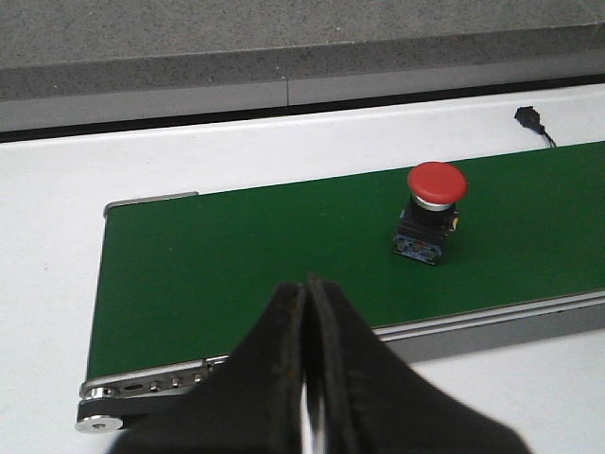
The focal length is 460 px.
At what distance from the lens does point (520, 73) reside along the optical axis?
0.60 m

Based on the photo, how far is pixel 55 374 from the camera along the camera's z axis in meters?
0.37

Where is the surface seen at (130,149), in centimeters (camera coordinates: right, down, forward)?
(-20.1, -6.6, 54.4)

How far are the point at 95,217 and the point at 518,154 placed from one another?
41.8cm

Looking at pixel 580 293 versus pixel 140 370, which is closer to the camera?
pixel 140 370

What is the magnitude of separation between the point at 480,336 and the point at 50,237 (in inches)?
16.01

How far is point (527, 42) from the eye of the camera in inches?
21.49

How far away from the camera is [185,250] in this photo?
14.38 inches

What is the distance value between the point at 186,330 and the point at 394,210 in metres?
0.19

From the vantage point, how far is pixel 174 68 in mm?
513

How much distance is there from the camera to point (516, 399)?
14.04 inches

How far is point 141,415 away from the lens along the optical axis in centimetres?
29.8

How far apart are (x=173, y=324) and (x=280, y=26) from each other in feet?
1.21

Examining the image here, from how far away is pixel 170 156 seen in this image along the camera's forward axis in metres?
0.54

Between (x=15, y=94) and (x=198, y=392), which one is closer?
(x=198, y=392)

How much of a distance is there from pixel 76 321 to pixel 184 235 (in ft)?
0.41

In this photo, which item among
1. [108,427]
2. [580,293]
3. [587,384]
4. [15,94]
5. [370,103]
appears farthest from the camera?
[370,103]

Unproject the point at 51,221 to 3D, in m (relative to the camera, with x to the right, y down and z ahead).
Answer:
(-0.255, 0.016, 0.473)

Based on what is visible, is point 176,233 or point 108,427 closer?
point 108,427

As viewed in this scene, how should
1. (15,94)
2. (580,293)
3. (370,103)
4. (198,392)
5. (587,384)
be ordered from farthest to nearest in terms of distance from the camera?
(370,103) > (15,94) > (587,384) > (580,293) > (198,392)

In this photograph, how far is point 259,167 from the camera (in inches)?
20.64

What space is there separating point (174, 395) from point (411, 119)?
0.42 m

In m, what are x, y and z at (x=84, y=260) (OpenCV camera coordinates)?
(-0.207, 0.051, 0.441)
